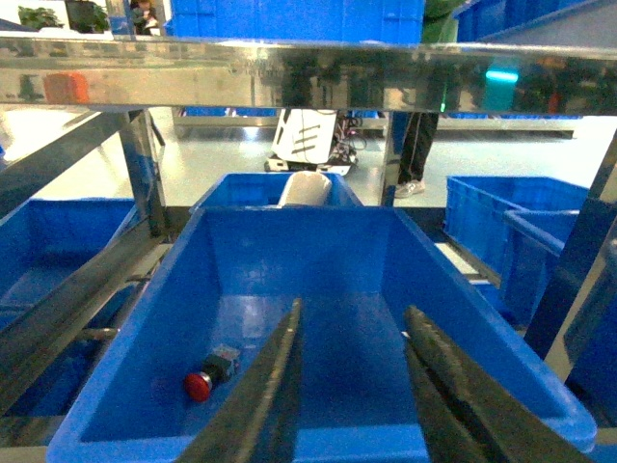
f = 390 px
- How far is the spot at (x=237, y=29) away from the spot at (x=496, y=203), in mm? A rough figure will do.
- About 620 mm.
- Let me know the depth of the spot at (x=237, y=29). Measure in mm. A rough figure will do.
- About 601 mm.
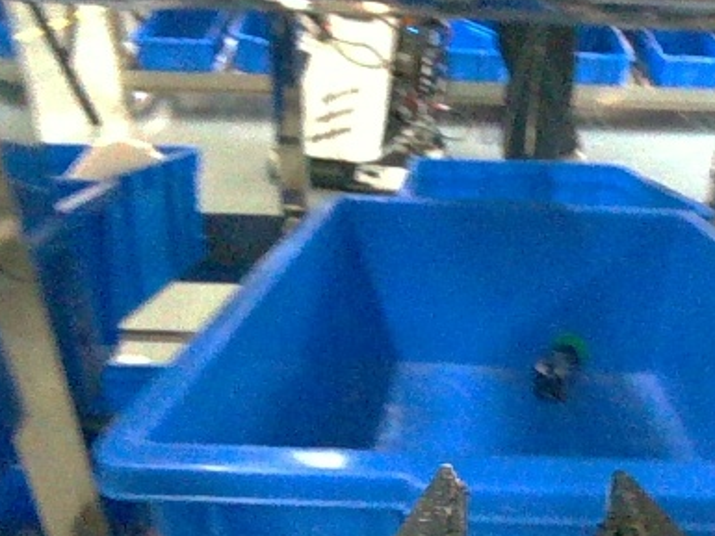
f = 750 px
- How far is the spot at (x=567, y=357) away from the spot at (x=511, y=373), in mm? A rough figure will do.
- About 67 mm.
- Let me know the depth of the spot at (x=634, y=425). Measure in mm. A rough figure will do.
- About 616 mm.
